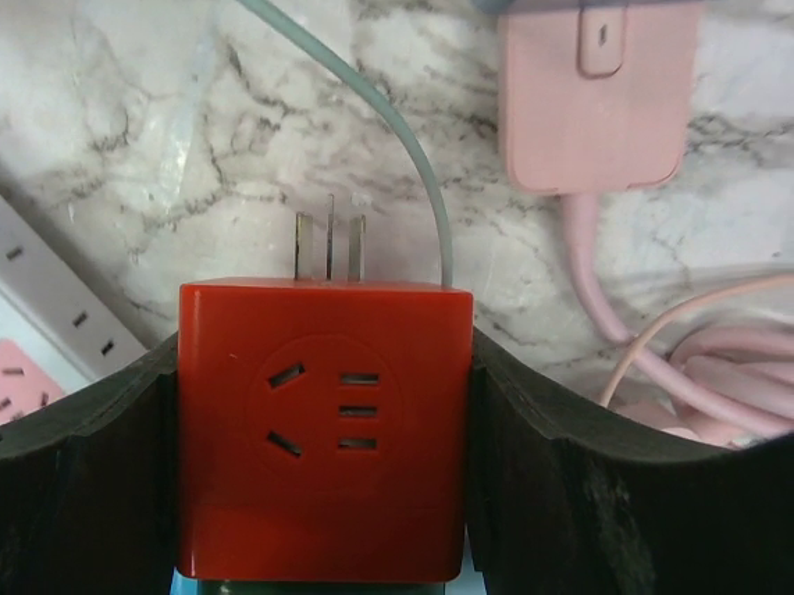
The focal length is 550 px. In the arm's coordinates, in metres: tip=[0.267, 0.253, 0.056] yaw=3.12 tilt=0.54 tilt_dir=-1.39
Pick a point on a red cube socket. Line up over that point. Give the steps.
Red cube socket: at (323, 389)
Where the gripper would land: (330, 336)
Offset right in the picture ~ 0.006 m
Offset up in the picture ~ 0.011 m, after correcting for the viewing angle (in raw pixels, the point is below the landing spot)
Picture right, in the arm's axes = (cos(yaw), sin(yaw)) = (cos(3.12), sin(3.12)) = (-1.000, 0.022)
Picture up, in the arm's axes = (-sin(yaw), cos(yaw)) = (-0.022, -1.000)
Move = offset right * picture right + offset up * picture up = 0.006 * (-1.000, 0.022) + 0.011 * (-0.022, -1.000) = (-0.006, -0.011) m
New position = tip + move = (0.267, 0.253) + (-0.006, -0.011) = (0.261, 0.242) m
Length of the move = sqrt((-0.006)**2 + (-0.011)**2) = 0.013 m
Lined up already (within 0.02 m)? 0.013 < 0.02, so yes
